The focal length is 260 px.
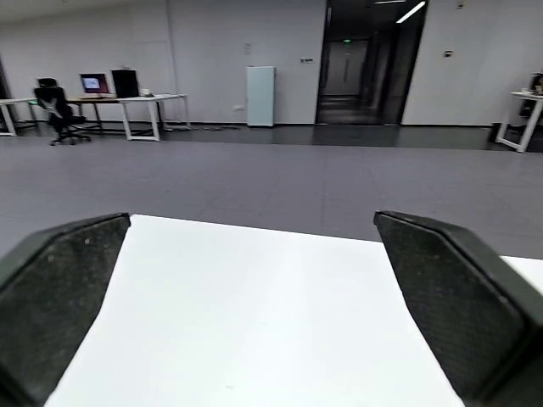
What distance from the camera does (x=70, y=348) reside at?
6.9cm

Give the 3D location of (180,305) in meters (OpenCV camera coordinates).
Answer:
(-0.118, 0.123, 0.344)

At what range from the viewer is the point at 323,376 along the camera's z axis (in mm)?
255

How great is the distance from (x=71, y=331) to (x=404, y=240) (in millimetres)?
98

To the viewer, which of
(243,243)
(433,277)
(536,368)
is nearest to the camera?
(536,368)

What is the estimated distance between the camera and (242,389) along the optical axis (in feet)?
0.801

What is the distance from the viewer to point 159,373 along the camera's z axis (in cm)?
26.0

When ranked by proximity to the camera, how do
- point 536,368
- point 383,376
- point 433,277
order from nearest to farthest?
point 536,368
point 433,277
point 383,376

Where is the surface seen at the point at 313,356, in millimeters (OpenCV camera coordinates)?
(48, 152, 274)

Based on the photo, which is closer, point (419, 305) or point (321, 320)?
point (419, 305)

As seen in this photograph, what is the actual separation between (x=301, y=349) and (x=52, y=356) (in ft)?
0.866

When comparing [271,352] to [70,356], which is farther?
[271,352]

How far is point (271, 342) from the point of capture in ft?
0.953

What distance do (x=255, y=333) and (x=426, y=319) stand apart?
26.3 cm

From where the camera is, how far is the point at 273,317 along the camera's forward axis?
1.061ft

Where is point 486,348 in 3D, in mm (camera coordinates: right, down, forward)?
(45, 28, 53)

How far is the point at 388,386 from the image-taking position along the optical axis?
246 millimetres

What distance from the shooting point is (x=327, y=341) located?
0.292 meters

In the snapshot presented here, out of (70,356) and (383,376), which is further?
(383,376)

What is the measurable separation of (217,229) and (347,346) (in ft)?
1.077

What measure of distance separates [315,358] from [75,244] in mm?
270

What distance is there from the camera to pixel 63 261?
0.066 metres

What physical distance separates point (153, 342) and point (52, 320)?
10.74 inches
